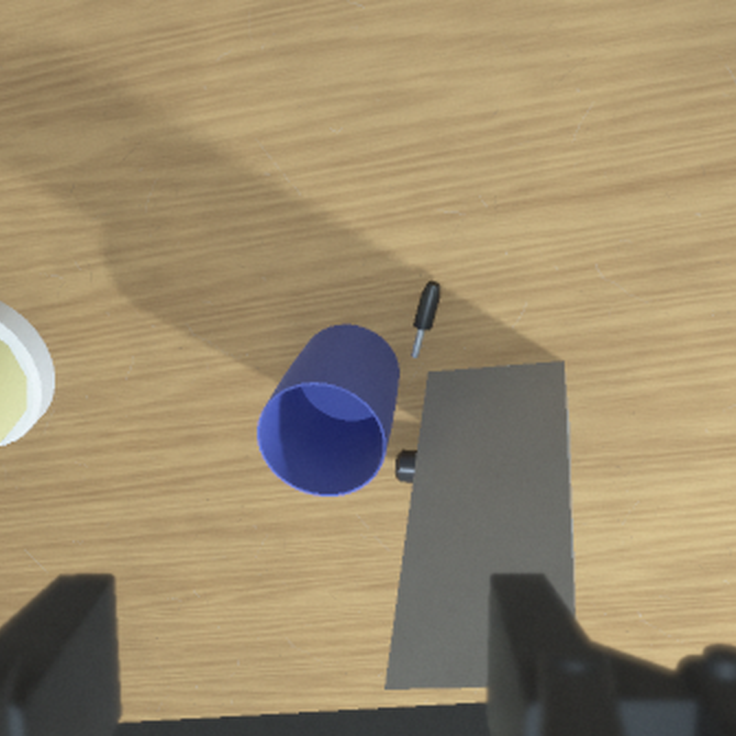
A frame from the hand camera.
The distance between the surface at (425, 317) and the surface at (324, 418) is 8.2 centimeters.
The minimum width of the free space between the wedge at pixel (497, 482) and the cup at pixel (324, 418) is 1.4 centimeters.
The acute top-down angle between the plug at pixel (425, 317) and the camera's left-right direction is 78 degrees.
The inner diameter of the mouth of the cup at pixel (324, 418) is 6.0 centimeters.
